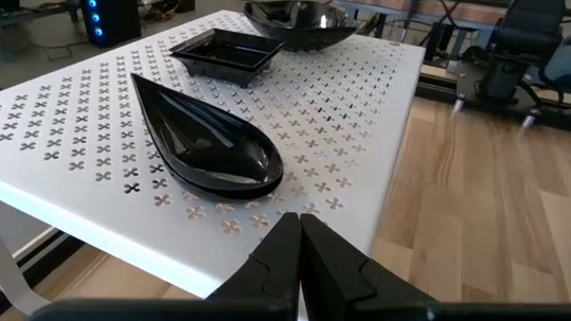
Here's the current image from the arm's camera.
Which is closer to the camera if you compare point (140, 148) and point (162, 189)?
Answer:
Of point (140, 148) and point (162, 189), the shallower in depth is point (162, 189).
Where along the depth axis is point (256, 282), counting from the camera? Use cm.
Answer:
Point (256, 282) has a depth from the camera of 6.2 cm.
How far off is point (532, 143) from whoever took this picture? Use cm.
Answer:
The camera is separated from point (532, 143) by 53.4 cm.
For this image, determine the depth of point (377, 213). Use cm.
Answer:
Measured from the camera, point (377, 213) is 14.8 cm away.
